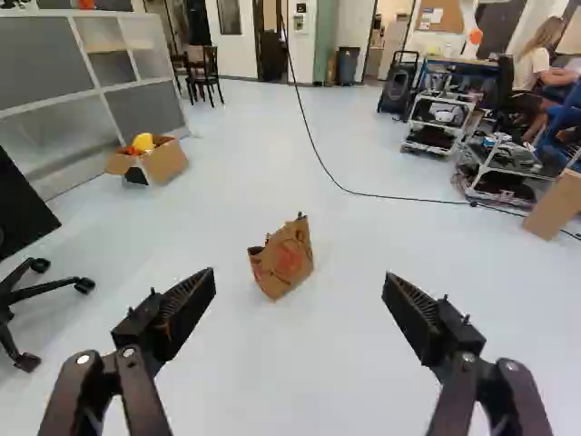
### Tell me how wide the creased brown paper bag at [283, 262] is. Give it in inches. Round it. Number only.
14

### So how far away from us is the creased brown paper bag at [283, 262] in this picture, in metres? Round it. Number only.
1.08

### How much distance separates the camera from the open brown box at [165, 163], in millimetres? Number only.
1898

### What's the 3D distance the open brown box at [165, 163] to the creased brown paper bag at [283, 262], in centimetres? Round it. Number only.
154

